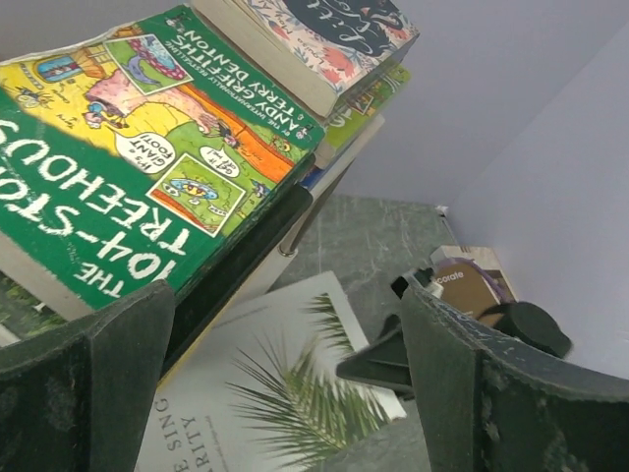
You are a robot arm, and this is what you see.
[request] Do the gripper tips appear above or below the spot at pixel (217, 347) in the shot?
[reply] Above
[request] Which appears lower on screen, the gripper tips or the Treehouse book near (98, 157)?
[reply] The gripper tips
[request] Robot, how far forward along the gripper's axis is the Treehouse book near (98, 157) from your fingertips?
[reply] 7.2 cm
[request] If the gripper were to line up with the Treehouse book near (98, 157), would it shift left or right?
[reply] Left
